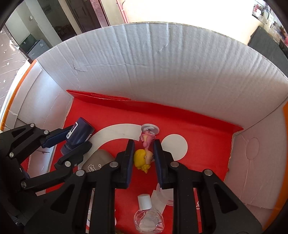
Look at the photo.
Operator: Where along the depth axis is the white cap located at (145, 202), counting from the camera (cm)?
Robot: 9.1 cm
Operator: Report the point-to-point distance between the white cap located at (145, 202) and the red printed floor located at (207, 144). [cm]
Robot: 9.6 cm
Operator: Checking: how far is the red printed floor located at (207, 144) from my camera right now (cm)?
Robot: 11.2 cm
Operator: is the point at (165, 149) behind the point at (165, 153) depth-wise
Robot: yes
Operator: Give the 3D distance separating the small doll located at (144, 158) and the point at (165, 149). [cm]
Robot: 3.4 cm
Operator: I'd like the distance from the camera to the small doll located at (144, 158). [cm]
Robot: 9.8 cm
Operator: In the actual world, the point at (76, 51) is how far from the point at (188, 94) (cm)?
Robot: 10.7 cm
